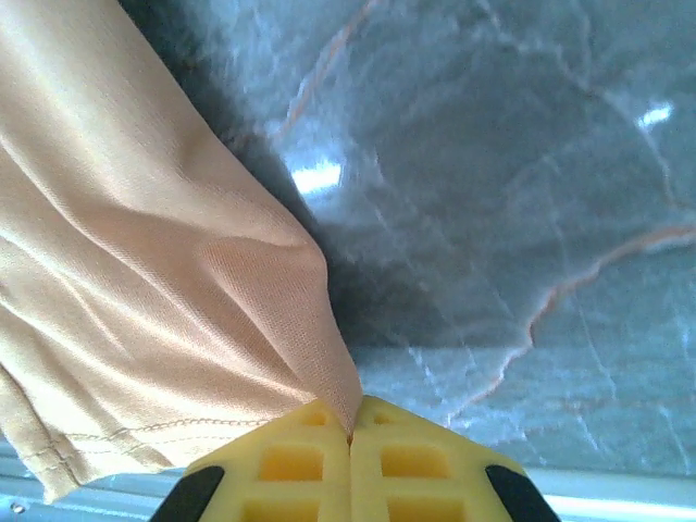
Between the surface at x=630, y=387 and the surface at x=580, y=339, what's the distance, in cm?
Close to 2cm.
What's the extra depth of the surface at x=630, y=387 beyond the surface at x=554, y=160, in cm?
Roughly 3cm.
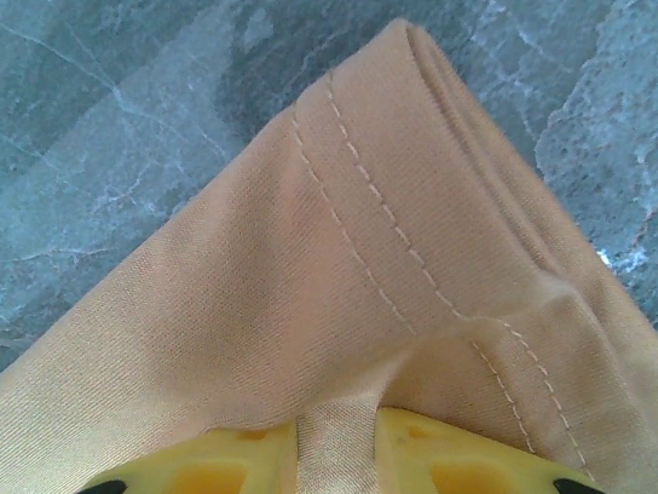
Between the surface at x=165, y=147 and the surface at x=50, y=57, what's the distance, in cm?
Close to 2cm.
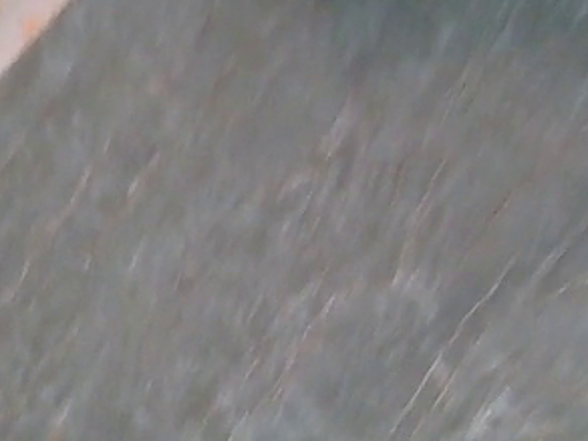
Between the surface at x=115, y=238 and the surface at x=184, y=278, what's the distance, in cm?
Close to 6cm.
